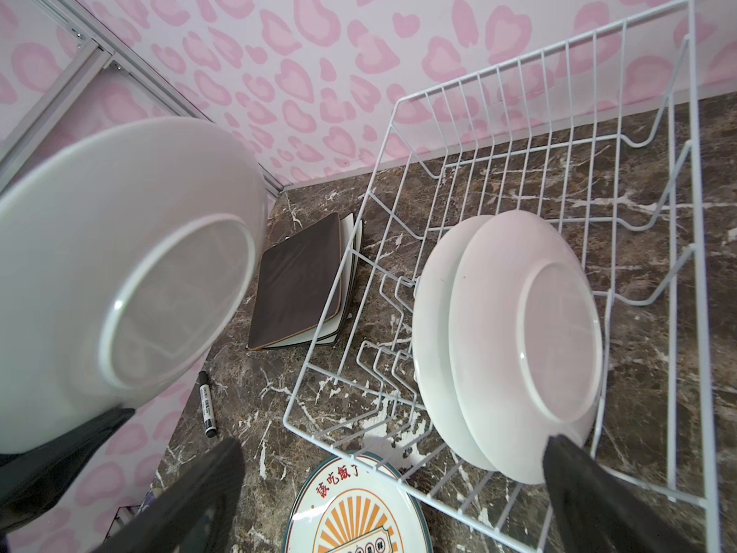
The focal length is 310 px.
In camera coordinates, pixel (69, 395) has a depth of 0.166m.
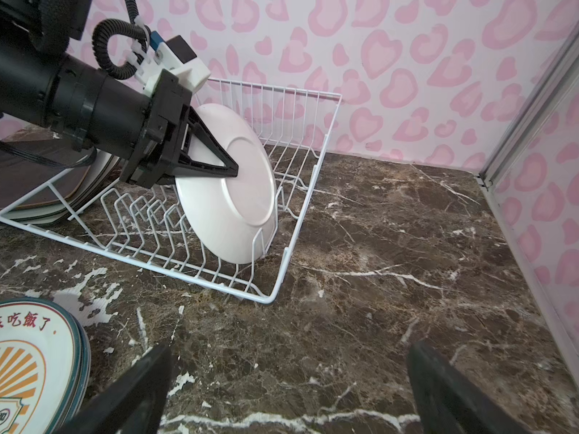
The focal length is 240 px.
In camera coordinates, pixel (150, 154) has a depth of 0.209m.
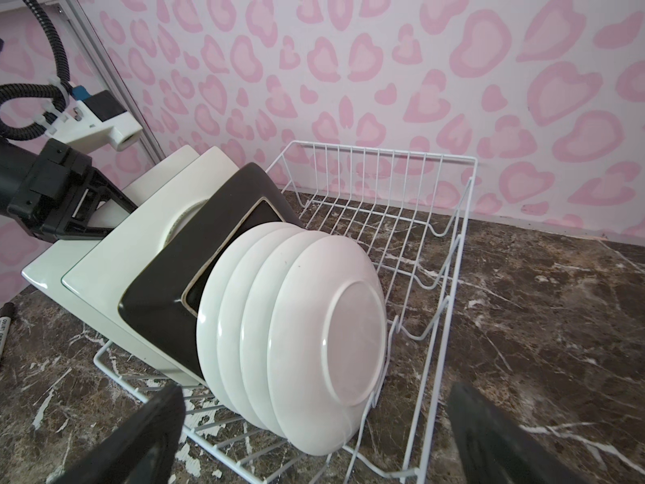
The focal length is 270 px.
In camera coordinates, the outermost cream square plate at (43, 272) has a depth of 0.235m.
